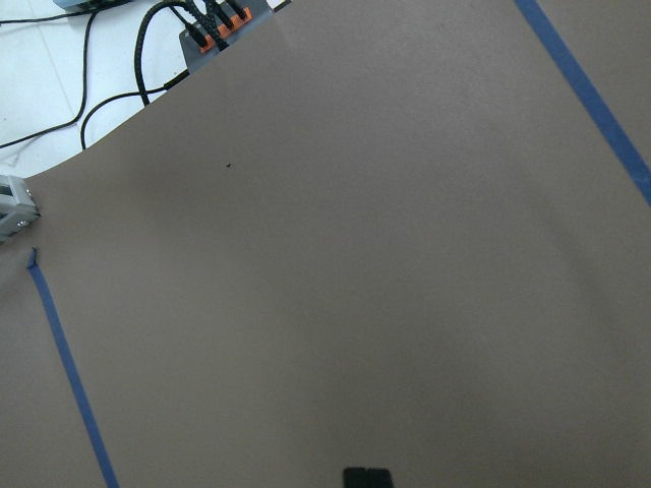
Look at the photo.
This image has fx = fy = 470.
Of the point at 5,258 and the point at 236,287, nearest the camera position is the point at 236,287.
The distance between the lens and the point at 85,57 is 52cm.
Relative to the point at 576,36, the point at 156,346 is further back by 6cm.
The depth of the point at 178,403 is 33cm.
The camera depth at the point at 215,120 is 34cm.
The actual distance between the point at 576,36 and the point at 156,346 is close to 34cm.
